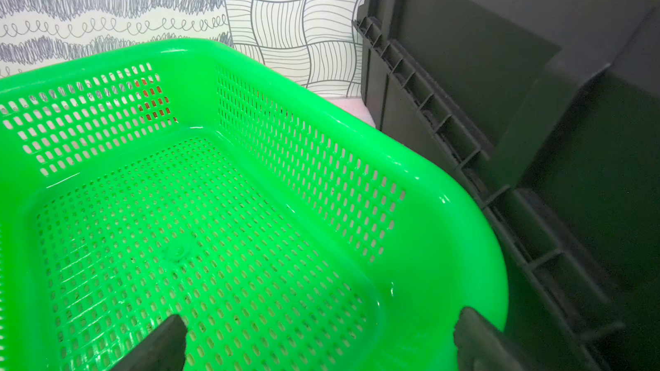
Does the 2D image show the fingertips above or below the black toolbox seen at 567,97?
below
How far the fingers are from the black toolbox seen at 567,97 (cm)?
11.9 centimetres
